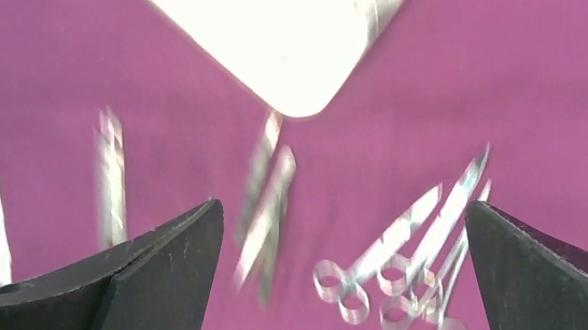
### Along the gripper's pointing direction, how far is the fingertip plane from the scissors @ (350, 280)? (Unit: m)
Approximately 0.067 meters.

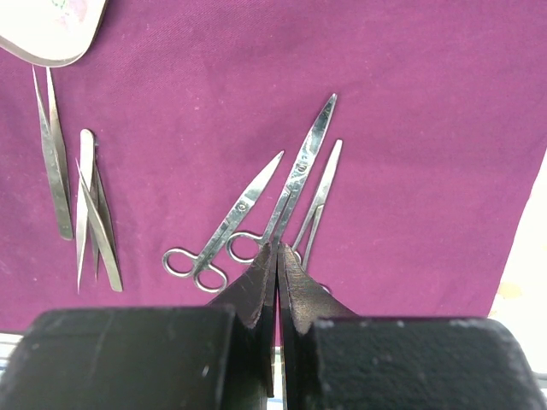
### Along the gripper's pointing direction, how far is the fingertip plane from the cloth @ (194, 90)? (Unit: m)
Approximately 0.088 meters.

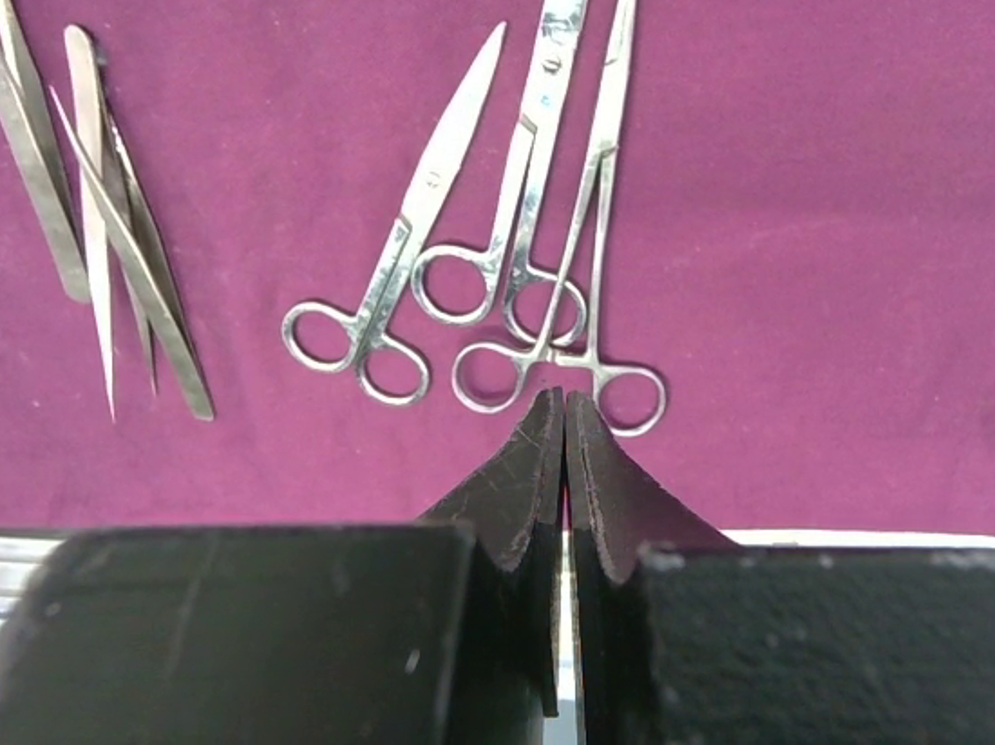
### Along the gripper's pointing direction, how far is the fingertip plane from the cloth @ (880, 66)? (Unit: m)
Approximately 0.075 meters.

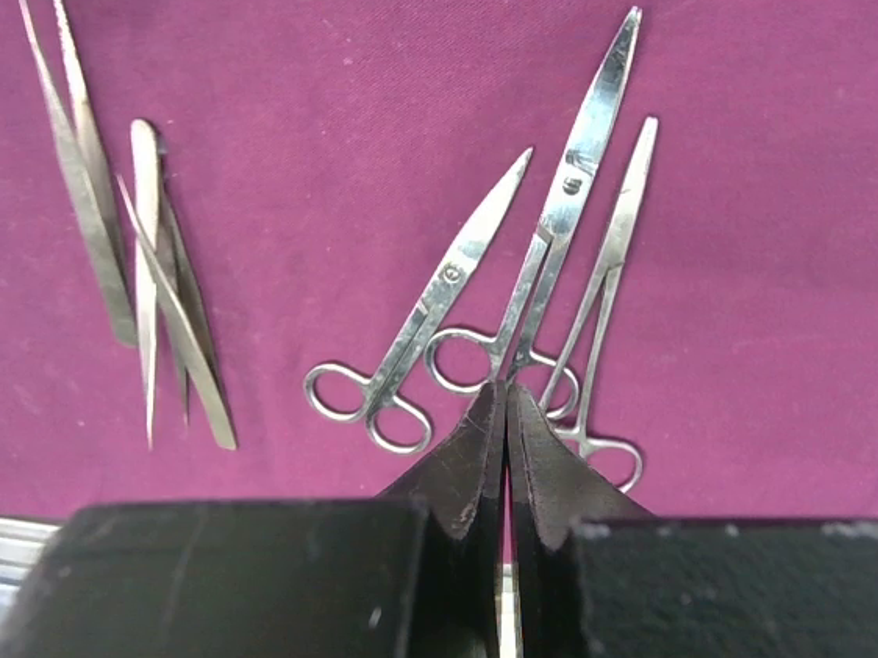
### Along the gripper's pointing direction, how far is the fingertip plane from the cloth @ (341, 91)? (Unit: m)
Approximately 0.078 meters.

